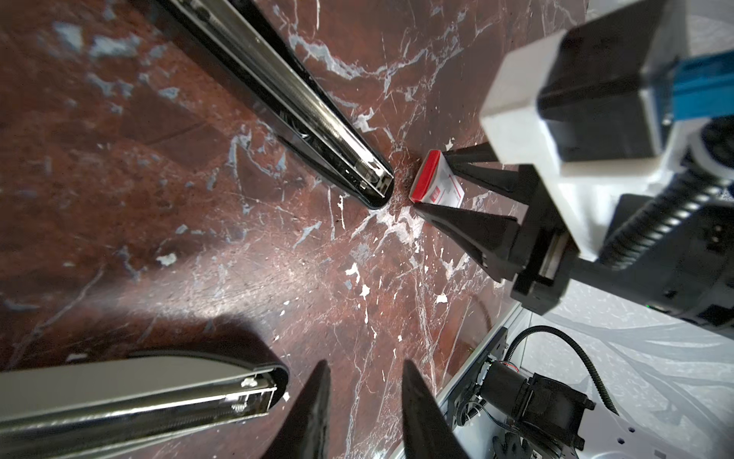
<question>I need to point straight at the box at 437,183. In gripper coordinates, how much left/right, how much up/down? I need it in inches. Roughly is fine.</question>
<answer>right by 2; up by 1</answer>
